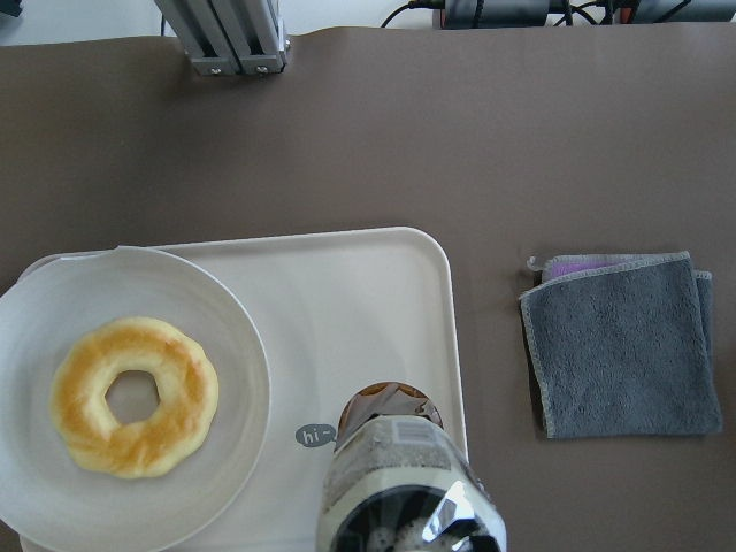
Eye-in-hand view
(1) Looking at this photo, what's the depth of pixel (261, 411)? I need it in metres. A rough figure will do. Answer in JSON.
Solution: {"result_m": 0.36}
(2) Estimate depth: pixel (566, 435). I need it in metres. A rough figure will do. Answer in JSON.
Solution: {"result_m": 0.37}
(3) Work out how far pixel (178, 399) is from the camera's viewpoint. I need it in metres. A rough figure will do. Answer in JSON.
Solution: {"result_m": 0.34}
